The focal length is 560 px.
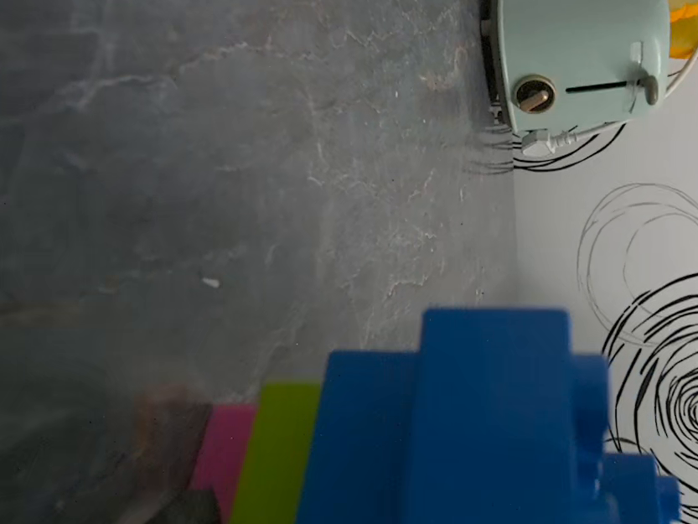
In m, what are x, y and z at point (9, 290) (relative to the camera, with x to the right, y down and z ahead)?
(-0.046, 0.003, 0.094)

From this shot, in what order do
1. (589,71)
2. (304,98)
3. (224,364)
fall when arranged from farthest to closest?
(589,71), (304,98), (224,364)

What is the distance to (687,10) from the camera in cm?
45.8

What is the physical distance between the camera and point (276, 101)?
16.0 cm

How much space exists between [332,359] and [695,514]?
0.800 metres

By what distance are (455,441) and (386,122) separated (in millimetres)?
190

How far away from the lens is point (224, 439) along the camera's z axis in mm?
135

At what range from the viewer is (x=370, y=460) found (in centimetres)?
8.4

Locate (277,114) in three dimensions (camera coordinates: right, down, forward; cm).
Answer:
(-1.8, -3.8, 16.0)

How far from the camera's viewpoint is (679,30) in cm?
48.3

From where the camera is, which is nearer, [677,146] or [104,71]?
[104,71]

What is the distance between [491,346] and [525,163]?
0.715m

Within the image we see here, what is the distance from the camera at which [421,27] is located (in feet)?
0.971

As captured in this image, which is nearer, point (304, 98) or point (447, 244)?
point (304, 98)

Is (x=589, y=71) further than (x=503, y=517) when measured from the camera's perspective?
Yes

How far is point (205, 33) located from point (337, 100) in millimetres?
70

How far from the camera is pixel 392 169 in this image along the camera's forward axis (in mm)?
249

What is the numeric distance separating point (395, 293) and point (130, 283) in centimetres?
14.9

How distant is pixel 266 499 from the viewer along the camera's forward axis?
0.343 ft

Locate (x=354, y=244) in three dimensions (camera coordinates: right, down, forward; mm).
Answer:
(4, -6, 209)

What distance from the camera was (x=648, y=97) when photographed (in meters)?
0.433

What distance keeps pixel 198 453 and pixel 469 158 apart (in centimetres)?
32.6

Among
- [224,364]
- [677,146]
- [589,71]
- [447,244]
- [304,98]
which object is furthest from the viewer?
[677,146]
